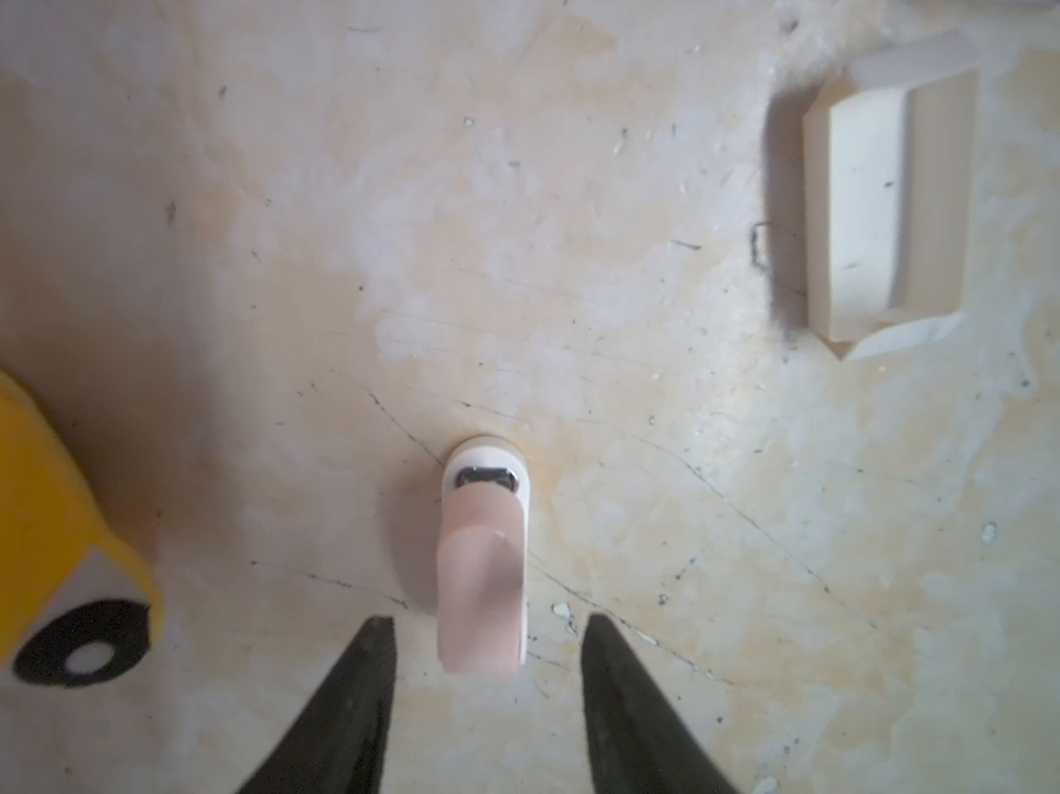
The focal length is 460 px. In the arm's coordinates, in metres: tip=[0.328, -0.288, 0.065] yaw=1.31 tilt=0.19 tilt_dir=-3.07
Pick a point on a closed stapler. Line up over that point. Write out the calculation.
Closed stapler: at (482, 566)
Going straight down, the gripper lands at: (487, 579)
Gap right in the picture ≈ -0.001 m
Gap up in the picture ≈ 0.004 m
Picture right, in the arm's axes = (cos(yaw), sin(yaw)) = (cos(1.31), sin(1.31)) = (0.258, 0.966)
Picture up, in the arm's axes = (-sin(yaw), cos(yaw)) = (-0.966, 0.258)
Move = gap right * picture right + gap up * picture up = -0.001 * (0.258, 0.966) + 0.004 * (-0.966, 0.258) = (-0.004, 0.000) m
New position = tip + move = (0.328, -0.288) + (-0.004, 0.000) = (0.324, -0.288) m
Length of the move = sqrt((-0.004)^2 + 0.000^2) = 0.004 m
Lined up before moving (within 0.02 m)? 0.004 < 0.02, so yes
